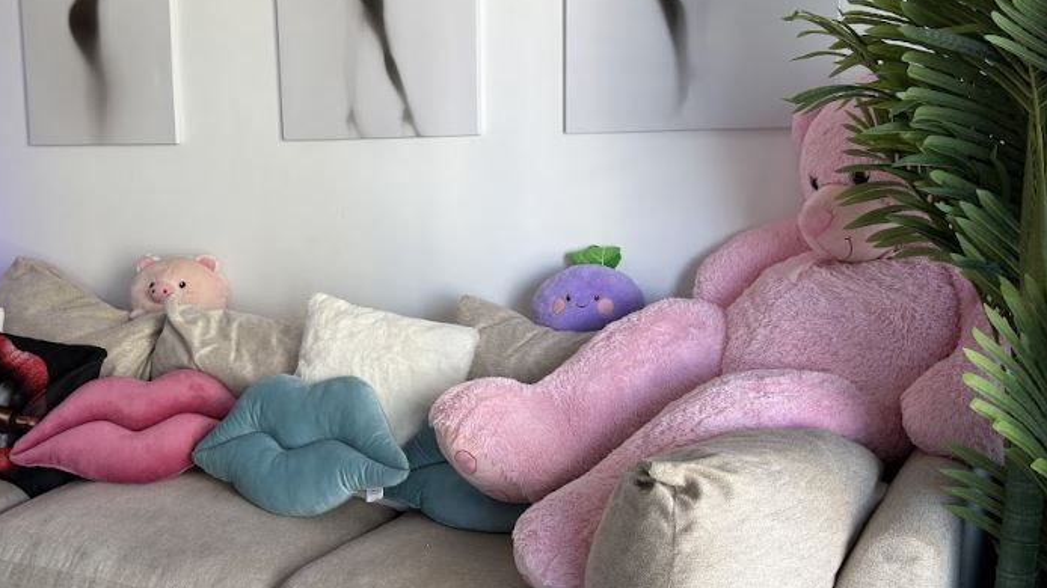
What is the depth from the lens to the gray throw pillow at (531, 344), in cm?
243.4
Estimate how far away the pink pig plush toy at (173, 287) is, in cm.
308.6
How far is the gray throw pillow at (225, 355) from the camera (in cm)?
274.2
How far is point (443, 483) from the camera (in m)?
2.225
